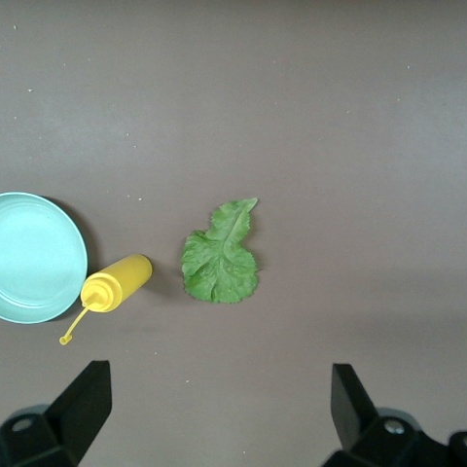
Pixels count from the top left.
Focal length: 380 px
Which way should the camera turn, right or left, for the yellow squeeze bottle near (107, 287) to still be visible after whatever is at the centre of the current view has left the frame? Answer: left
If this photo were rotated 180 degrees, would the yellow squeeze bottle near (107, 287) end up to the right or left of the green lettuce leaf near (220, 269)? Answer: right
